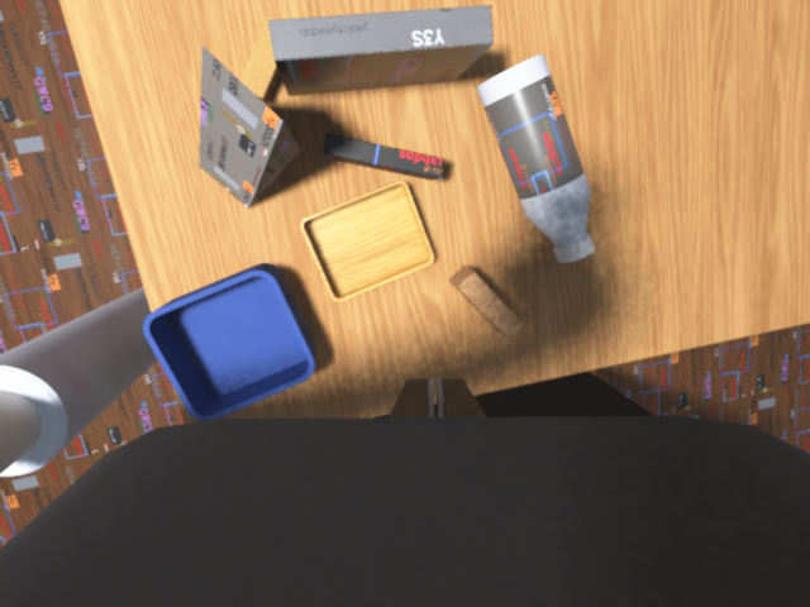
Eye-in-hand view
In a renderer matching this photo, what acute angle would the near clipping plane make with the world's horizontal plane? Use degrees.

15 deg.

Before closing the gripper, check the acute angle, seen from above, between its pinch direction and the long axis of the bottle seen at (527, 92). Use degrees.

66 deg.

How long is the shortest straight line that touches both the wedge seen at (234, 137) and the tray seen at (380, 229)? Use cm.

3.6 centimetres.

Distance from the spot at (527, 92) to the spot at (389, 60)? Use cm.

10.4 centimetres.

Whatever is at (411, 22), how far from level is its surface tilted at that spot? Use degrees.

0 deg.

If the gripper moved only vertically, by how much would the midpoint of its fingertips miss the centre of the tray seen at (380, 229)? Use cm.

1.0 centimetres.

